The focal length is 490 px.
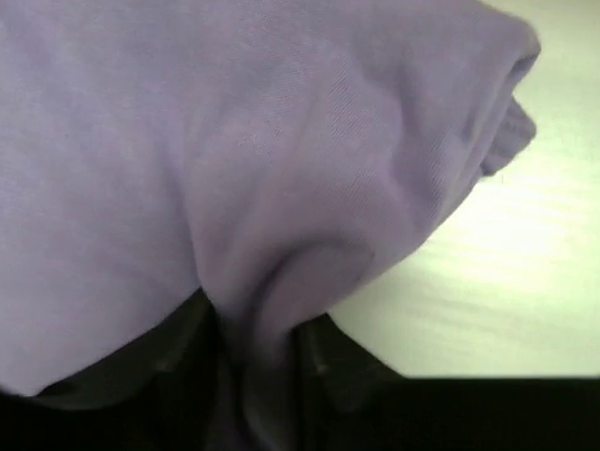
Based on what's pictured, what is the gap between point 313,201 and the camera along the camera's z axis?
13.6cm

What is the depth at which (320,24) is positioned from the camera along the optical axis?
14.6 cm

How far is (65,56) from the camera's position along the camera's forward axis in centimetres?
15.5

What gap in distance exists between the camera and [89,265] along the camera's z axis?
0.16 m

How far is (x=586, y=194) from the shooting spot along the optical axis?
146mm

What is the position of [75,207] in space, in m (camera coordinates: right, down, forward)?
(-0.073, -0.006, 0.156)

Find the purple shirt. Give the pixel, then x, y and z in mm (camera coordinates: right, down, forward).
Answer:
[197, 128], at (-32, -30, 150)

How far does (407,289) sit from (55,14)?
0.14m

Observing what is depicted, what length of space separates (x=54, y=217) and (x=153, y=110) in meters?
0.05

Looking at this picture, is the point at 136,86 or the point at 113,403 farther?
the point at 136,86

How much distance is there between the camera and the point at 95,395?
6.7cm

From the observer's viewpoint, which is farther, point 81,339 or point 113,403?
point 81,339

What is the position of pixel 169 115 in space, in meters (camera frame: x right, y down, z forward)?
(-0.041, -0.035, 0.154)

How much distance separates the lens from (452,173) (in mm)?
137

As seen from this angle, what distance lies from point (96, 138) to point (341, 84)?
7.9cm

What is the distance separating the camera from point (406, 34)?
0.14m

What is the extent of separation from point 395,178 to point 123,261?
0.290ft
